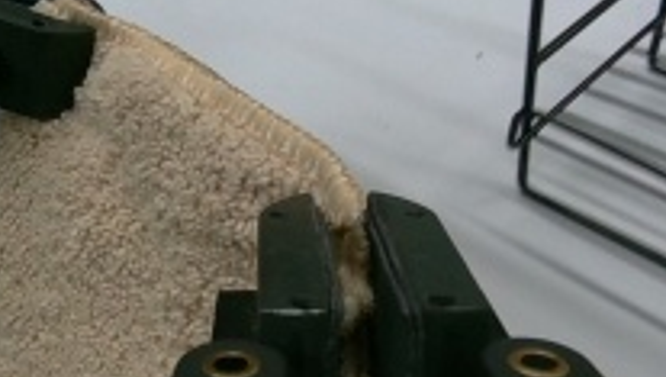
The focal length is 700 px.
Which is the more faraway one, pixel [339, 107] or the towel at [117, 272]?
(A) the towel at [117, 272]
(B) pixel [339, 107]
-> (B) pixel [339, 107]
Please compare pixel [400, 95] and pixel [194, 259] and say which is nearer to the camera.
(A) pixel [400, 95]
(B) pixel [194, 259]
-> (B) pixel [194, 259]
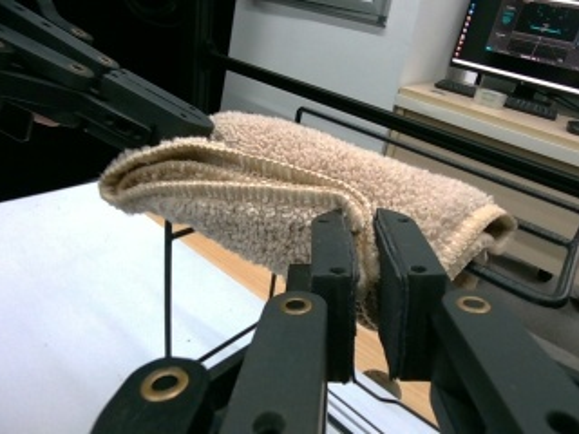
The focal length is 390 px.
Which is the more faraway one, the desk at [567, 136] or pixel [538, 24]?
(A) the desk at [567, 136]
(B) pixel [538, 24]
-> (B) pixel [538, 24]
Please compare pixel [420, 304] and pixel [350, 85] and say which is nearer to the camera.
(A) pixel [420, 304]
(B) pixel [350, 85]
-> (A) pixel [420, 304]
